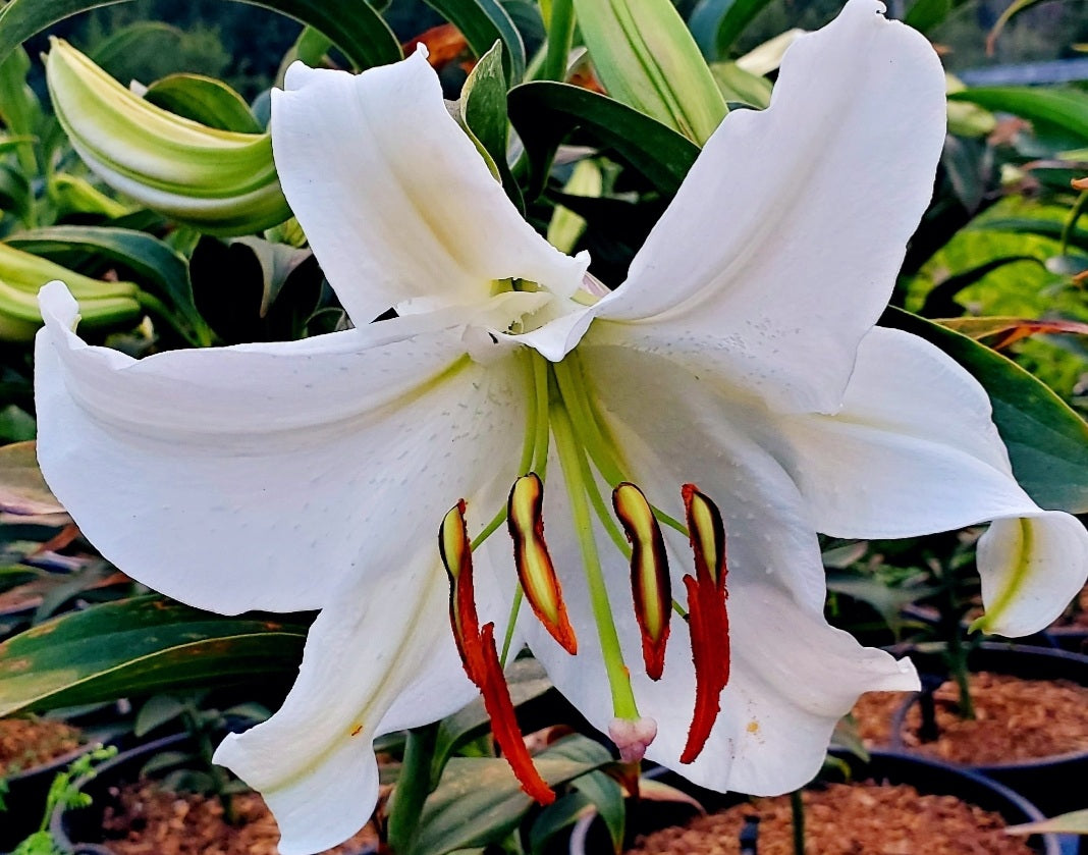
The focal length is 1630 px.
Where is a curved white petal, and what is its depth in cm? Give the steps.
Location: (270, 452)
Endpoints: (44, 462), (518, 444)
Apparent size = √((518 − 44)² + (462 − 444)²) = 474 px
Physical size ≈ 9.9 cm
Depth = focal length × physical size / apparent size = 1630 × 9.9 / 474 = 34.0 cm
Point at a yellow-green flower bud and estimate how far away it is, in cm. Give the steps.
Location: (163, 152)
Endpoints: (46, 78), (283, 220)
Apparent size = √((283 − 46)² + (220 − 78)²) = 276 px
Physical size ≈ 6.8 cm
Depth = focal length × physical size / apparent size = 1630 × 6.8 / 276 = 40.2 cm
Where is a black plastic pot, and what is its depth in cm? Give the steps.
Location: (874, 768)
Endpoints: (574, 829), (1074, 838)
Apparent size = √((1074 − 574)² + (838 − 829)²) = 500 px
Physical size ≈ 23.0 cm
Depth = focal length × physical size / apparent size = 1630 × 23.0 / 500 = 75.0 cm
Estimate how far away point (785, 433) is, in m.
0.358
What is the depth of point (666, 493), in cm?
38.4
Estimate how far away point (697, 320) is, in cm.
34.2
